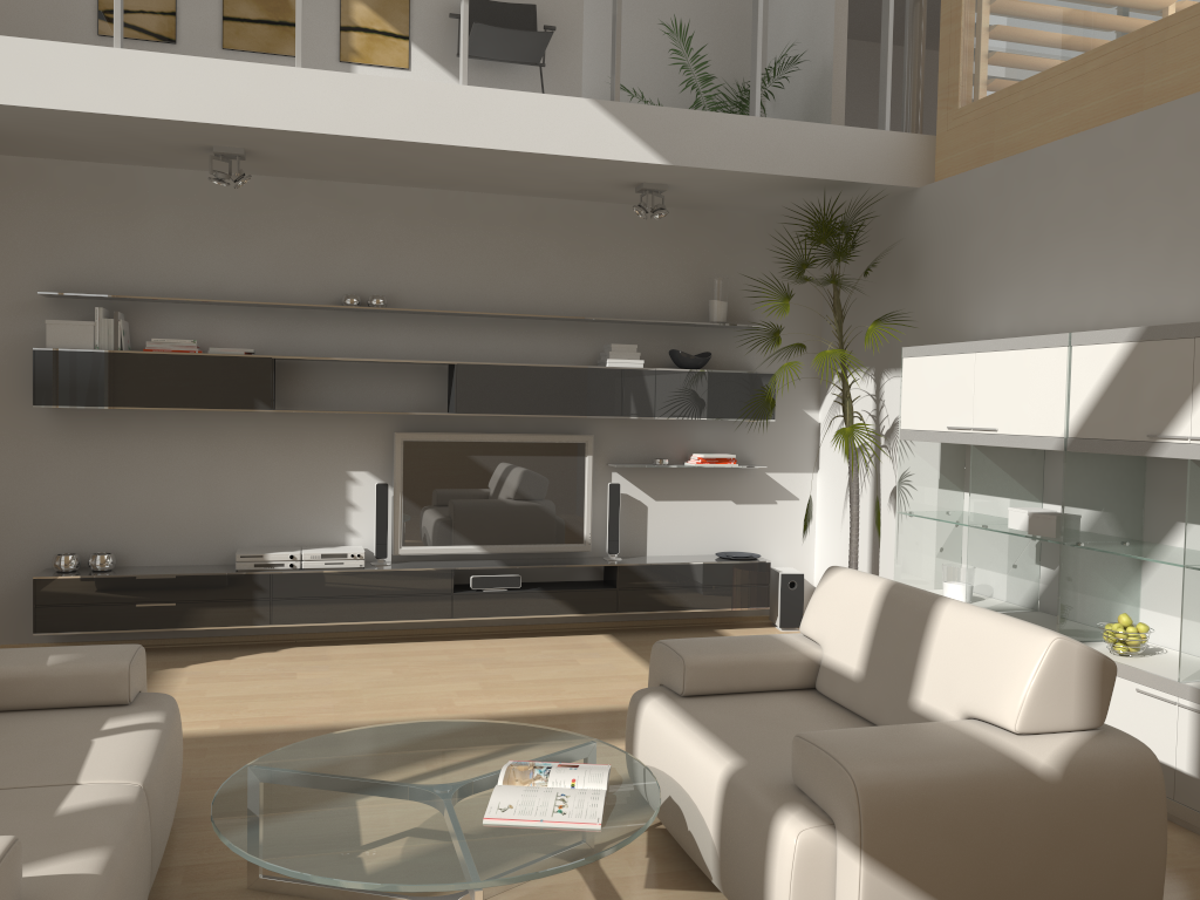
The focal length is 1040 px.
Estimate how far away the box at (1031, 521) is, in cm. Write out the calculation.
Edges: (1008, 520), (1062, 525)
True span ≈ 24.4 cm
Apparent span = √((1062 − 1008)² + (525 − 520)²) = 54 px
Distance = focal length × true span / apparent span = 1040 × 24.4 / 54 = 469.9 cm
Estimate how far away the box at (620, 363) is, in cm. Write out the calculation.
Edges: (602, 363), (644, 363)
True span ≈ 26.1 cm
Apparent span = 644 − 602 = 42 px
Distance = focal length × true span / apparent span = 1040 × 26.1 / 42 = 646.3 cm
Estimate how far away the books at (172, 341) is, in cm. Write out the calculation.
Edges: (149, 341), (196, 342)
True span ≈ 26.0 cm
Apparent span = √((196 − 149)² + (342 − 341)²) = 47 px
Distance = focal length × true span / apparent span = 1040 × 26.0 / 47 = 575.3 cm
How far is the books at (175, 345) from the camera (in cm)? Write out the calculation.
Edges: (146, 343), (197, 346)
True span ≈ 28.2 cm
Apparent span = √((197 − 146)² + (346 − 343)²) = 51 px
Distance = focal length × true span / apparent span = 1040 × 28.2 / 51 = 575.1 cm
